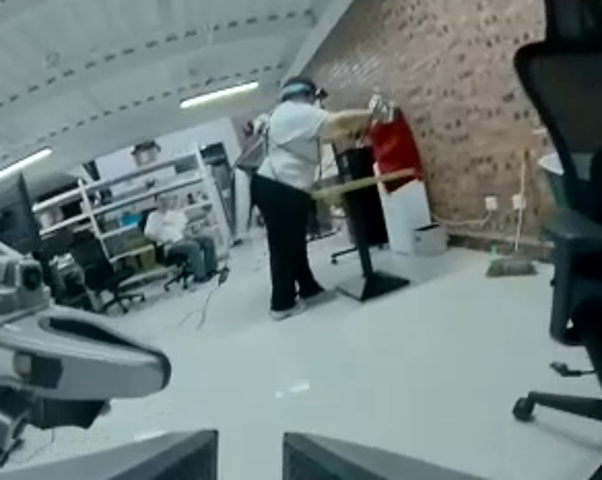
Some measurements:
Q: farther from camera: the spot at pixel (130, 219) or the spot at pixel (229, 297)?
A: the spot at pixel (130, 219)
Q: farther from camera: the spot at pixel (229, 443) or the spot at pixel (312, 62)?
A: the spot at pixel (312, 62)
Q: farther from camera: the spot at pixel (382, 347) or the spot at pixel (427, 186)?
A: the spot at pixel (427, 186)
